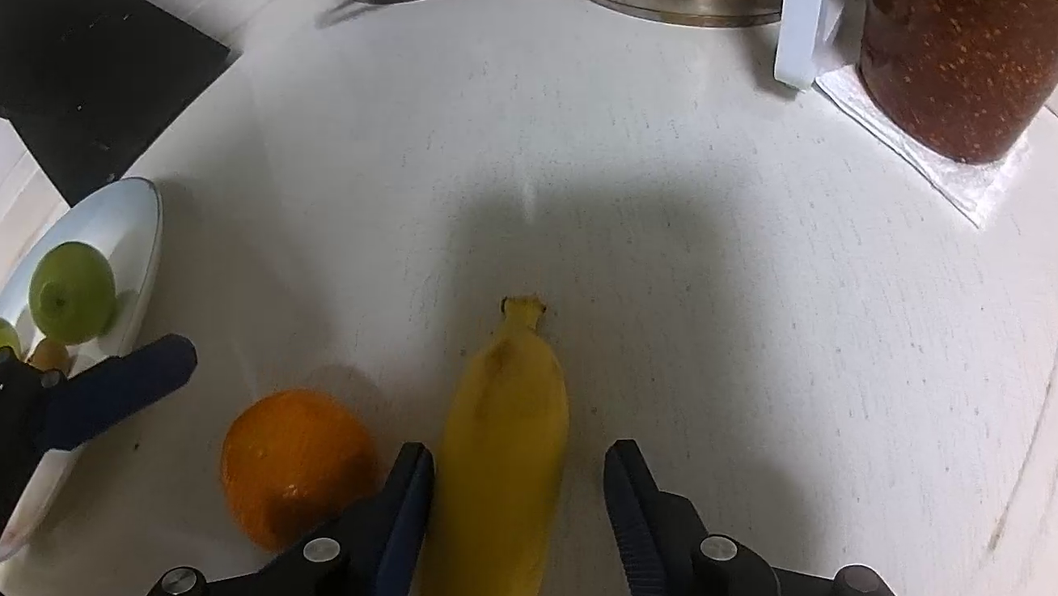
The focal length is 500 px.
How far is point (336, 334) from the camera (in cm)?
16.3
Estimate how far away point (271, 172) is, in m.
0.215
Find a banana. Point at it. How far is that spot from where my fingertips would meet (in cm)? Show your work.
Where the fingertips would meet: pixel (521, 460), depth ≈ 12.9 cm
Banana: pixel (499, 479), depth ≈ 10.7 cm
Forward = object depth - fingertip depth = 10.7 - 12.9 = -2.2 cm
Right of the fingertips ≈ -0.5 cm
Down from the fingertips ≈ -0.2 cm
Distance = √(forward² + right² + down²) = √((-2.2)² + (-0.5)² + (-0.2)²) = 2.3 cm
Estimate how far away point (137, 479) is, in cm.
15.4
